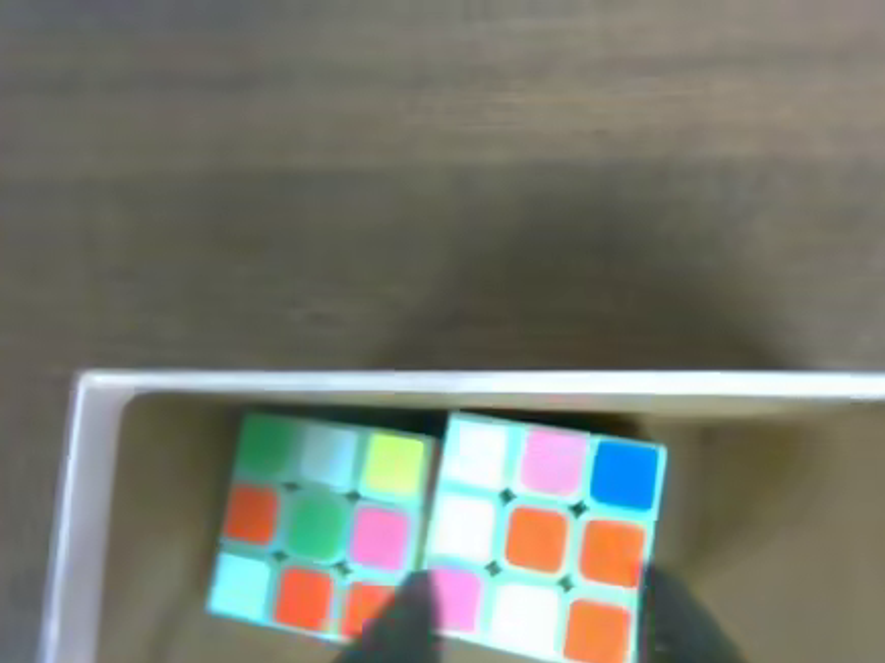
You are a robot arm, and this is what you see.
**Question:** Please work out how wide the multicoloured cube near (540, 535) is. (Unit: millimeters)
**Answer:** About 54 millimeters.

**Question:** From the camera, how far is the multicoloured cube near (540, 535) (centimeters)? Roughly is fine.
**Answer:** I'd say 17 centimeters.

